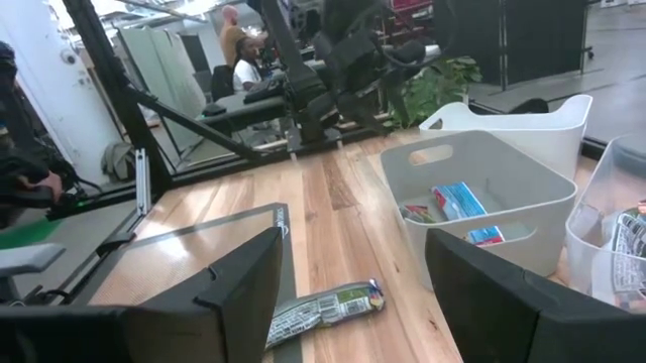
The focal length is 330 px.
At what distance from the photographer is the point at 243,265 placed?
76mm

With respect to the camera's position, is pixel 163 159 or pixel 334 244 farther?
pixel 163 159

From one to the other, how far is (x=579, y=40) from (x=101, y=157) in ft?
17.439

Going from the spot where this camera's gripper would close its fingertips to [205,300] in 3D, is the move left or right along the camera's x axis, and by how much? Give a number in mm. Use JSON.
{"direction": "left", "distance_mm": 32}

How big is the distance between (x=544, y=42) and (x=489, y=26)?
63.2 centimetres

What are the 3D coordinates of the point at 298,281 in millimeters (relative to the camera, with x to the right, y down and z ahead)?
(-29, 108, 360)

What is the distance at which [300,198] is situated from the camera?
1.833 ft

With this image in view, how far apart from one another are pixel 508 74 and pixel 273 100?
3449 mm

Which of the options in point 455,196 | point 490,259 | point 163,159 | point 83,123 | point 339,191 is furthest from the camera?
point 83,123

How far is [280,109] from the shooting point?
123.6 cm

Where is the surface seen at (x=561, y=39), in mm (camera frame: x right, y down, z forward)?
(2555, -1544, 3502)

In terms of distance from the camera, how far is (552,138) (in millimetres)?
372

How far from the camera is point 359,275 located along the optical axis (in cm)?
34.5

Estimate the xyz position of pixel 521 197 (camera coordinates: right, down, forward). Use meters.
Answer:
(0.211, 0.015, 0.349)

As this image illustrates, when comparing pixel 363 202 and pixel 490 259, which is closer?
pixel 490 259

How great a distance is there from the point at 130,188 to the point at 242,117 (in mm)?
549

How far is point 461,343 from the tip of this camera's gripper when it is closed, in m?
0.042

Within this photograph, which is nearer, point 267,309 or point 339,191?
point 267,309

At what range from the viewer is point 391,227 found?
0.414 m

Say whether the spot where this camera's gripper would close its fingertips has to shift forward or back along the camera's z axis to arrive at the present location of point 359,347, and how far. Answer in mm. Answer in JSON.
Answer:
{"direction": "forward", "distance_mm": 157}

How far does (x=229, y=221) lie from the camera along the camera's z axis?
0.541 meters

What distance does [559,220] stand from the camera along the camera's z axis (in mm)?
258

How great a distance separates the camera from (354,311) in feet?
0.954

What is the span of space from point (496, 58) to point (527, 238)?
13.352 feet

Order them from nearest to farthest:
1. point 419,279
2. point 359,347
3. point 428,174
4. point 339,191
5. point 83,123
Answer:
point 359,347 < point 419,279 < point 428,174 < point 339,191 < point 83,123

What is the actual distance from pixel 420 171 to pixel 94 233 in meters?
0.606

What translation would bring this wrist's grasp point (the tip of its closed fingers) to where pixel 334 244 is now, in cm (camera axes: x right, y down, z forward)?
(0.2, 5.8, 30.0)
